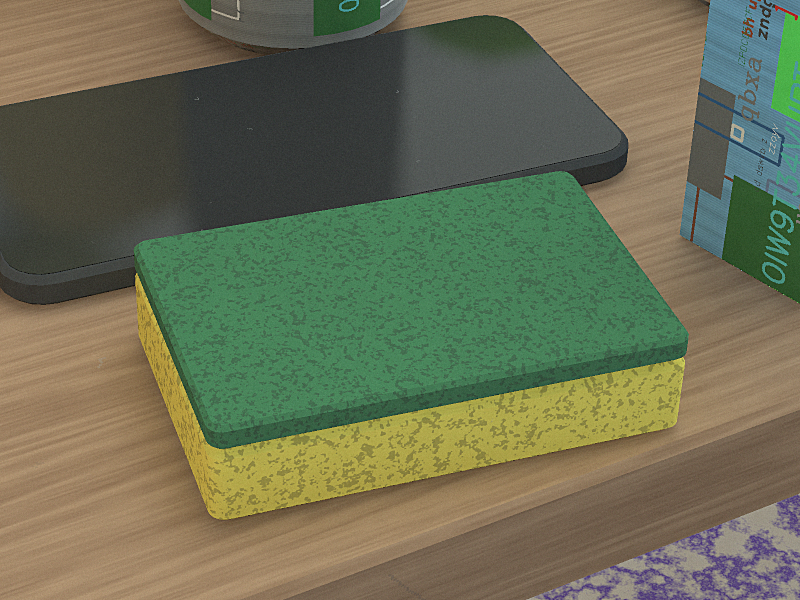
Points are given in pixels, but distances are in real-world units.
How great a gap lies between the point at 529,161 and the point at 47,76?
0.436 feet

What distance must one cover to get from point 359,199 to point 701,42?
132mm

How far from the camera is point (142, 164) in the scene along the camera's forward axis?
502 millimetres

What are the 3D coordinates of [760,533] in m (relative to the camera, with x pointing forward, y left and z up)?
(1.432, -0.247, -0.160)

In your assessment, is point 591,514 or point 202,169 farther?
point 202,169

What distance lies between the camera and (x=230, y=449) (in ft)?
1.322

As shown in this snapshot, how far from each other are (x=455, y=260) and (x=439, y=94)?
9.8 cm

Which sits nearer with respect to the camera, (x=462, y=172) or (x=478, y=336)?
(x=478, y=336)

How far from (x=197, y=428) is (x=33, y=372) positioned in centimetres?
5.7

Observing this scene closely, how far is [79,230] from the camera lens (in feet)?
1.570

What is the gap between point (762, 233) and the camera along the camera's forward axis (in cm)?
47.7

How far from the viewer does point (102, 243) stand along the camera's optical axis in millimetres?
475

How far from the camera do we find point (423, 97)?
1.739 feet

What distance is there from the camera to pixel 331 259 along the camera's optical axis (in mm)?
443

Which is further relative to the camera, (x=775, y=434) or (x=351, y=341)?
(x=775, y=434)

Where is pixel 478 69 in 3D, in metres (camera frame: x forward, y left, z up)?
(0.542, -0.020, 0.060)

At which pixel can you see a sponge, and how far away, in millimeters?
(402,341), 421 millimeters

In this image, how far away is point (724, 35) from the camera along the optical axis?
46.1 centimetres
